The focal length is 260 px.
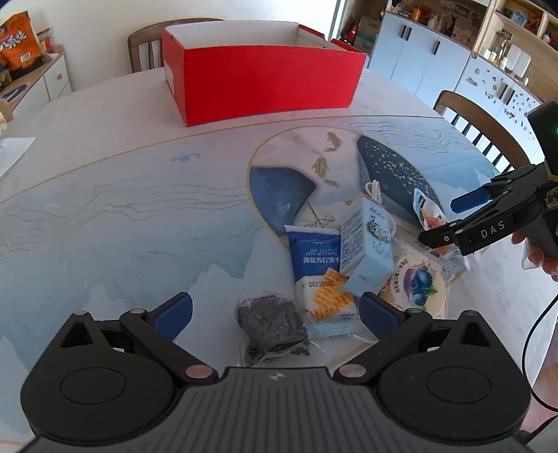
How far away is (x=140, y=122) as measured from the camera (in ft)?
1.009

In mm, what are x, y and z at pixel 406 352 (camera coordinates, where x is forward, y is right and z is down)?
(67, 40, 37)

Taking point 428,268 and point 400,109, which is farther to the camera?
point 400,109

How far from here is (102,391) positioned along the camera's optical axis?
4.5 cm

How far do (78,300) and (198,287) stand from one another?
10.6 cm

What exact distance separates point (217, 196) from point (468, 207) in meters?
0.281

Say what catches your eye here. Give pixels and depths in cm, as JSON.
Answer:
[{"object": "dark crinkled packet", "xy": [270, 328], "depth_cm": 15.0}, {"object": "worktop", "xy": [122, 208], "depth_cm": 22.0}]

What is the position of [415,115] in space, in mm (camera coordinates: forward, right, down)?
(462, 301, -249)

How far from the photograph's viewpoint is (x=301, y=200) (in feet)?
0.843

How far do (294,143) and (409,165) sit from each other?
17.0 cm

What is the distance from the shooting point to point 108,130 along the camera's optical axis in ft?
0.959

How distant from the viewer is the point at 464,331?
69 millimetres

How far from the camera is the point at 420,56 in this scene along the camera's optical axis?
1.633 meters

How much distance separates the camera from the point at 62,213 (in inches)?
8.09

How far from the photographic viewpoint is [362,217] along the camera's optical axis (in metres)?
0.200

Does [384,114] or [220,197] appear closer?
[220,197]

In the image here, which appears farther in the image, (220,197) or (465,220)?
(220,197)

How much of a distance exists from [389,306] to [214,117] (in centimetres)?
31.0
